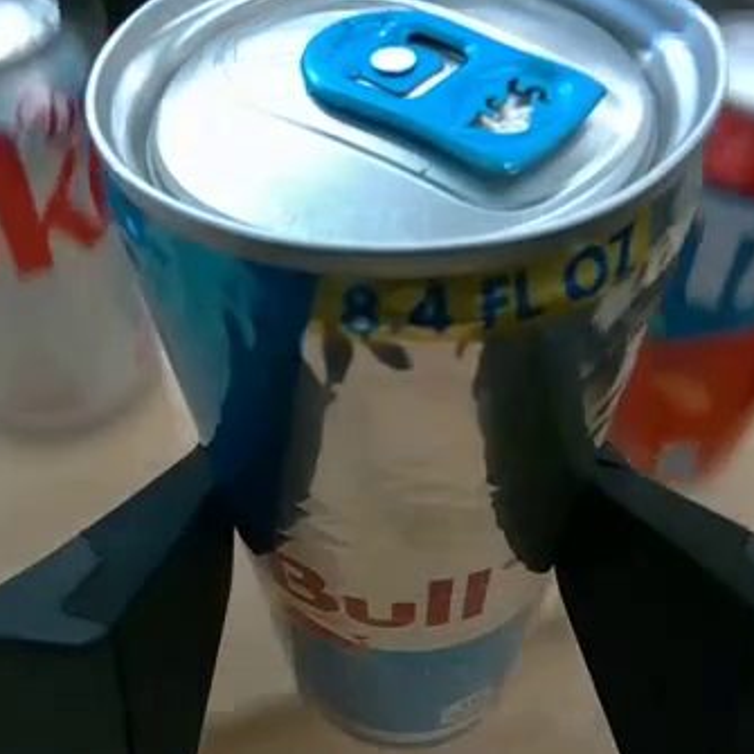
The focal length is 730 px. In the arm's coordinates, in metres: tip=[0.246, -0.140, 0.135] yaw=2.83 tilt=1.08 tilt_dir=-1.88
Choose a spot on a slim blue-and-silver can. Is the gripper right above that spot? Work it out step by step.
Slim blue-and-silver can: at (408, 293)
Going straight down, the gripper lands at: (409, 480)
Error right in the image ≈ -0.005 m
Error up in the image ≈ -0.017 m (measured in the arm's xy plane; from this camera angle, the point appears above the landing spot)
Image right, in the arm's axes = (cos(yaw), sin(yaw)) = (cos(2.83), sin(2.83)) = (-0.952, 0.307)
Image up, in the arm's axes = (-sin(yaw), cos(yaw)) = (-0.307, -0.952)
Move = error right × image right + error up × image up = -0.005 × (-0.952, 0.307) + (-0.017) × (-0.307, -0.952) = (0.010, 0.015) m
New position = tip + move = (0.246, -0.140) + (0.010, 0.015) = (0.256, -0.125) m
Length of the move = √(0.010² + 0.015²) = 0.018 m
Lined up (within 0.02 m)? 0.018 < 0.02, so yes
